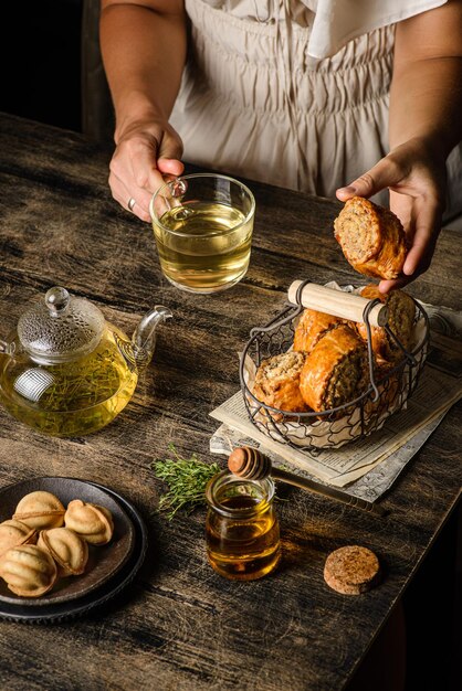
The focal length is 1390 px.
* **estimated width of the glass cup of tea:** 10.1 centimetres
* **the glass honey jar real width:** 5.8 centimetres
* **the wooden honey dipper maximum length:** 13.6 centimetres
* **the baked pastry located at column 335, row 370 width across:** 5.7 centimetres
